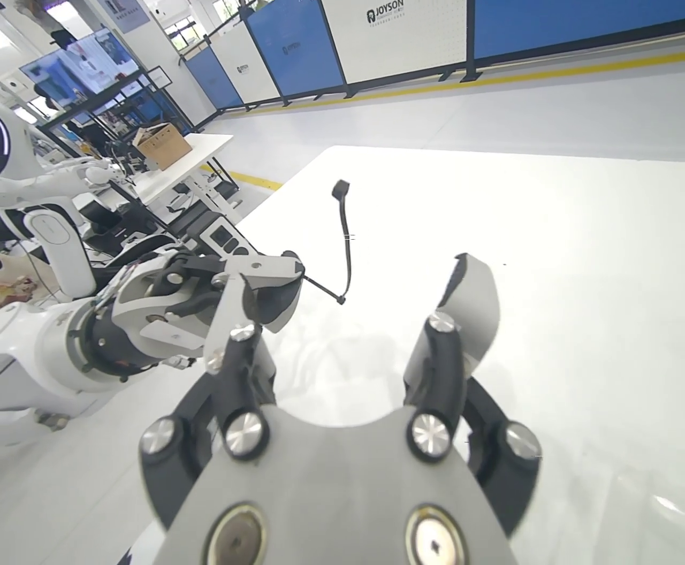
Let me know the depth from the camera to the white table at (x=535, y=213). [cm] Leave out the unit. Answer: 31.6
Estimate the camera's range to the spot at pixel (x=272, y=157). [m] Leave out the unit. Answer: 2.542
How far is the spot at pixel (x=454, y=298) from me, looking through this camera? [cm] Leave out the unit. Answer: 9.1
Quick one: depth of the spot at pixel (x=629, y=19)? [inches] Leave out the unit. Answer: 53.8
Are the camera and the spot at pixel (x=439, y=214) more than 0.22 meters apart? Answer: Yes.
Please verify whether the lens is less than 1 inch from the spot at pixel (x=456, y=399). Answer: No.
